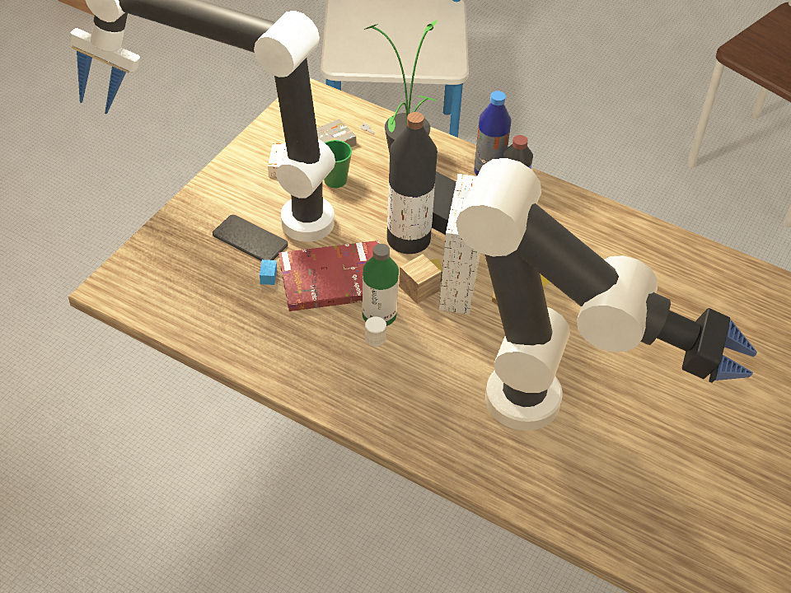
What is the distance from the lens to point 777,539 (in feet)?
6.34

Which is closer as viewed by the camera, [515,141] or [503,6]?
[515,141]

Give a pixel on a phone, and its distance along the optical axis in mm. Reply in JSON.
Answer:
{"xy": [250, 238], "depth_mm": 2339}

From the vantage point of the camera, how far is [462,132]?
402.6cm

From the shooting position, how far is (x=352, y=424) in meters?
2.06

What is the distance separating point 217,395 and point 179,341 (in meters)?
1.11

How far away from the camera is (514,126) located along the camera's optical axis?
4.05 metres

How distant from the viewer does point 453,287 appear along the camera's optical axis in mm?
2185

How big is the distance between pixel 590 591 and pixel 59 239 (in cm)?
190.5

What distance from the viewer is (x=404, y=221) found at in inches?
89.32

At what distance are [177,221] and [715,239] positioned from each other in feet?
6.48

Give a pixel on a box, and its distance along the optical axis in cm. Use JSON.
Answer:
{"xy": [458, 257], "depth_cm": 212.5}

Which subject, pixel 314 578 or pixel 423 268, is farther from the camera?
pixel 314 578

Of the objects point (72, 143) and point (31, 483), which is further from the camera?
point (72, 143)

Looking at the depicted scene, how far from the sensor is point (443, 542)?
117.11 inches

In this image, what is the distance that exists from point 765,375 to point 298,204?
0.93 metres

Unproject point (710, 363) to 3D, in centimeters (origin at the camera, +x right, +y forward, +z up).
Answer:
(47.7, 179.0, -10.2)

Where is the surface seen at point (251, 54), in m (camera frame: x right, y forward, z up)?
(-0.520, 4.274, 0.874)

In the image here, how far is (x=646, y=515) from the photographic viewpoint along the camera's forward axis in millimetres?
1956
